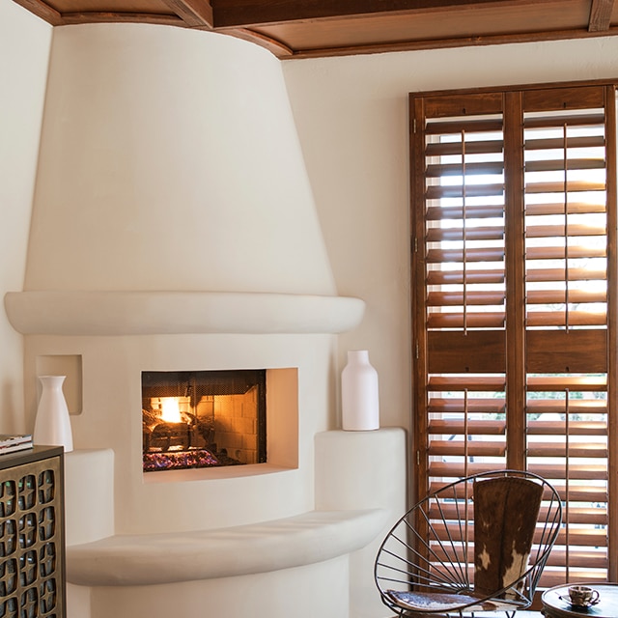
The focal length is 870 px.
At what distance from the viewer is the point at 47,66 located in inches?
152

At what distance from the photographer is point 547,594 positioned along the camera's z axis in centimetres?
310

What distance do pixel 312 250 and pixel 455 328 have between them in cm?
78

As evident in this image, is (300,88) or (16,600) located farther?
(300,88)

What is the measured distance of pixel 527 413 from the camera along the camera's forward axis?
403 cm

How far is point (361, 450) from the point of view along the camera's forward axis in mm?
4062

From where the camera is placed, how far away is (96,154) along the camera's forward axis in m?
3.78

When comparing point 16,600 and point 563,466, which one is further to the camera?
point 563,466

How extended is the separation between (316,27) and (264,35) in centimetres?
26

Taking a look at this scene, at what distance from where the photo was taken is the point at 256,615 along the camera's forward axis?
12.3ft

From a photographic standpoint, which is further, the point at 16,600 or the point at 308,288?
the point at 308,288

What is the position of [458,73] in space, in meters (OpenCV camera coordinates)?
(0.72, -1.13, 4.20)

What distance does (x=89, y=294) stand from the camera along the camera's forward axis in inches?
139

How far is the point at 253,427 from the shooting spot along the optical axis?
4164 millimetres

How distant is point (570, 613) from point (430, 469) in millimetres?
1292

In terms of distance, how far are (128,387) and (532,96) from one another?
7.44ft

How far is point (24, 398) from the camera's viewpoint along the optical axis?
146 inches

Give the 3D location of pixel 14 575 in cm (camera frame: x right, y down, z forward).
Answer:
(-97, 88, 287)

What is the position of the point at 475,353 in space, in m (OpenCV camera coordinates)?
(0.78, 0.21, 4.09)

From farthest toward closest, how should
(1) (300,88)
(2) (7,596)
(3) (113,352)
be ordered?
(1) (300,88) > (3) (113,352) > (2) (7,596)

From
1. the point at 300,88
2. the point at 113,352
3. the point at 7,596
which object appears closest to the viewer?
the point at 7,596

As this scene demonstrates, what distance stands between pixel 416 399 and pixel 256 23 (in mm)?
1868

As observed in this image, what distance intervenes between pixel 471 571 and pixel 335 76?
2.48m
